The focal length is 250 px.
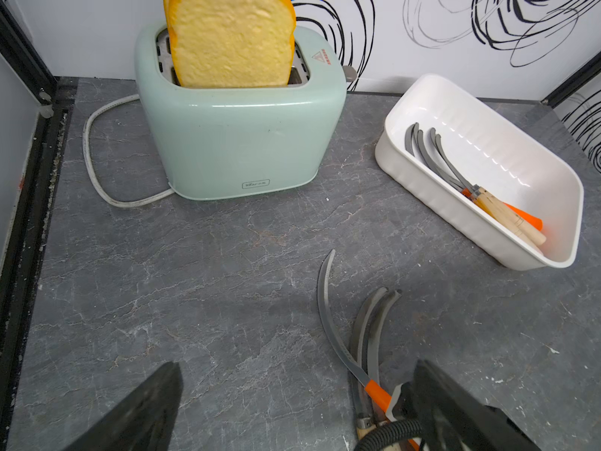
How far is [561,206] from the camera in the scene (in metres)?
0.468

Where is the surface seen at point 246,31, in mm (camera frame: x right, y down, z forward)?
(-44, -148, 207)

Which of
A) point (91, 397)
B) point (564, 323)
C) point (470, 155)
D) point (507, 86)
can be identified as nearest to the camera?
point (91, 397)

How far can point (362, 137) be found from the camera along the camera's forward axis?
496mm

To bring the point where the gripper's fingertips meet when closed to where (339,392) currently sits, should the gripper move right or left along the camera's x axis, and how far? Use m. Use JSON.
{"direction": "right", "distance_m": 0.049}

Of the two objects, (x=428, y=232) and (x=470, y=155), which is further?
(x=470, y=155)

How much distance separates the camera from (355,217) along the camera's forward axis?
1.368 ft

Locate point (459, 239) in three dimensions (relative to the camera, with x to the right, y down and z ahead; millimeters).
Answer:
(278, 24, 447)

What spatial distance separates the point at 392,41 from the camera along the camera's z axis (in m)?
0.514

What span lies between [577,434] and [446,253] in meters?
0.278

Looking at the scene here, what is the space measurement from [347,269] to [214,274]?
0.188 meters

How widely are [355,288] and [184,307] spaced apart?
23.0 centimetres

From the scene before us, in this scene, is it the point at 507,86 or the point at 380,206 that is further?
the point at 507,86

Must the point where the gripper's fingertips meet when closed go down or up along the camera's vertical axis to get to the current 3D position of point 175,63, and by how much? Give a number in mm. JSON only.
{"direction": "up", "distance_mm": 183}

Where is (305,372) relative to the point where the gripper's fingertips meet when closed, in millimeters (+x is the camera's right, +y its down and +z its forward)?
(8, 117, 213)

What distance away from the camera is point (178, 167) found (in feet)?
0.969

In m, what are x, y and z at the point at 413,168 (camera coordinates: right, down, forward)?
(0.181, -0.086, 0.410)

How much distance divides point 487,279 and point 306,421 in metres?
0.359

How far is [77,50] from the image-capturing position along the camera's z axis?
40.2cm

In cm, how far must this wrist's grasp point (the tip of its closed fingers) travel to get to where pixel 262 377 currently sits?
23.5

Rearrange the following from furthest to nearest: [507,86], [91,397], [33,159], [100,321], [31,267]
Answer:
[507,86] > [33,159] > [31,267] > [100,321] > [91,397]

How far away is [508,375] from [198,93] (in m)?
0.523

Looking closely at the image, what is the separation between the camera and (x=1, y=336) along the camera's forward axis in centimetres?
29.1

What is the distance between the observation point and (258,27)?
0.207m

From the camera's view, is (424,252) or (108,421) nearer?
(108,421)

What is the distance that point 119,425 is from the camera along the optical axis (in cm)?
6.1

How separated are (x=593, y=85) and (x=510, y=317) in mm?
696
